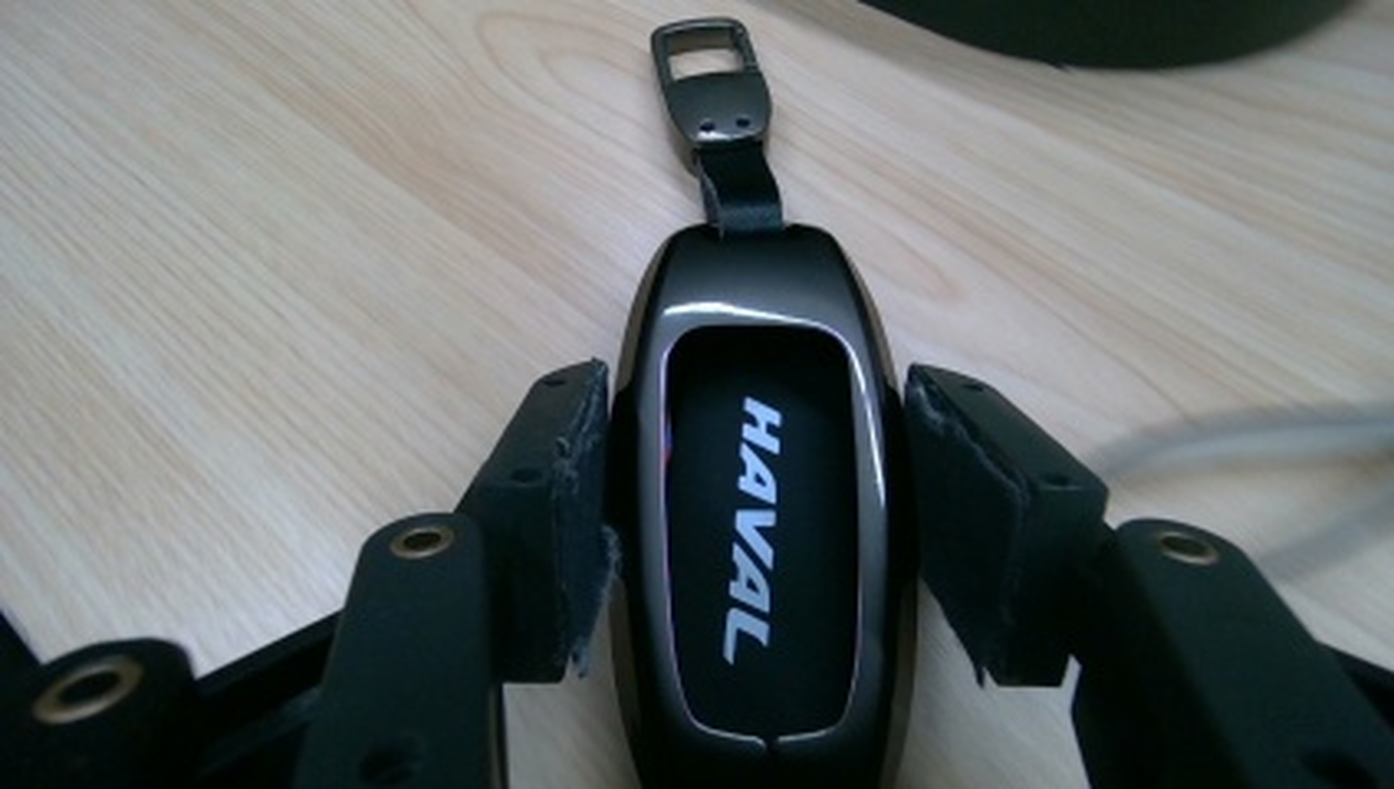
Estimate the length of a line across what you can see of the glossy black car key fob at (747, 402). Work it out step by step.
Real span: about 3.5 cm
Edges: (616, 402), (895, 402)
Span in the image = 895 - 616 = 279 px
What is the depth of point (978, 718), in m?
0.10
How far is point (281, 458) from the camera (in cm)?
11.5
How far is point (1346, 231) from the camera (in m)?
0.13
